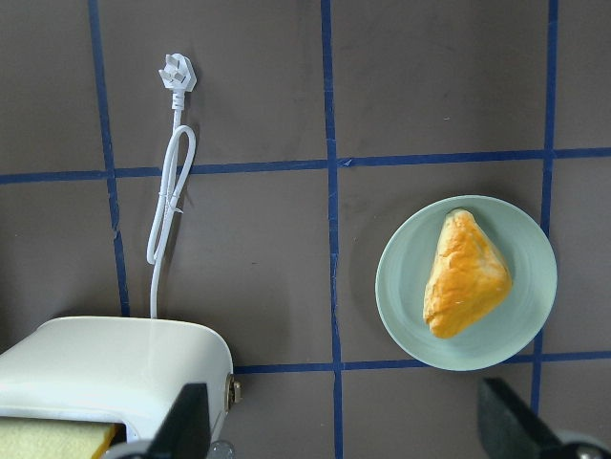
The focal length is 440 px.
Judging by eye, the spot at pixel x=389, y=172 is 48.5 cm from the camera.
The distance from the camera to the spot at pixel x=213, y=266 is 50.5 cm.
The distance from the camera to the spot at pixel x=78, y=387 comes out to 36.9 cm.
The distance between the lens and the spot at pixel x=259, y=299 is 51.1 cm.
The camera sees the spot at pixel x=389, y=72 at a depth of 46.6 cm.
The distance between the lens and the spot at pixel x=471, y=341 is 50.5 cm.
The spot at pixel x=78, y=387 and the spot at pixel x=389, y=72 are 41.8 cm apart.
